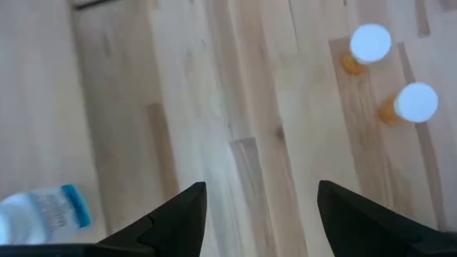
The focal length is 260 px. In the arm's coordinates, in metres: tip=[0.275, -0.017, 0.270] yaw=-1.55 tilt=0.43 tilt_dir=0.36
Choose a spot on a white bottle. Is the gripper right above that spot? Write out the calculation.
White bottle: at (40, 216)
Where the gripper would land: (275, 172)
Offset right in the image: about -0.185 m
Offset up in the image: about -0.029 m
Image right, in the arm's axes = (cos(yaw), sin(yaw)) = (cos(-1.55), sin(-1.55)) = (0.021, -1.000)
Image up, in the arm's axes = (-sin(yaw), cos(yaw)) = (1.000, 0.021)
Move = offset right * image right + offset up * image up = -0.185 * (0.021, -1.000) + (-0.029) * (1.000, 0.021) = (-0.033, 0.184) m
New position = tip + move = (0.275, -0.017) + (-0.033, 0.184) = (0.242, 0.167) m
Length of the move = sqrt((-0.033)^2 + 0.184^2) = 0.187 m
Lined up (within 0.02 m)? 0.187 >= 0.02, so no
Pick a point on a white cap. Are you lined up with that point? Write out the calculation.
White cap: at (370, 40)
Where the gripper would land: (275, 172)
Offset right in the image: about 0.115 m
Offset up in the image: about 0.158 m
Image right, in the arm's axes = (cos(yaw), sin(yaw)) = (cos(-1.55), sin(-1.55)) = (0.021, -1.000)
Image up, in the arm's axes = (-sin(yaw), cos(yaw)) = (1.000, 0.021)
Move = offset right * image right + offset up * image up = 0.115 * (0.021, -1.000) + 0.158 * (1.000, 0.021) = (0.160, -0.112) m
New position = tip + move = (0.275, -0.017) + (0.160, -0.112) = (0.435, -0.129) m
Length of the move = sqrt(0.160^2 + (-0.112)^2) = 0.195 m
Lined up (within 0.02 m)? 0.195 >= 0.02, so no
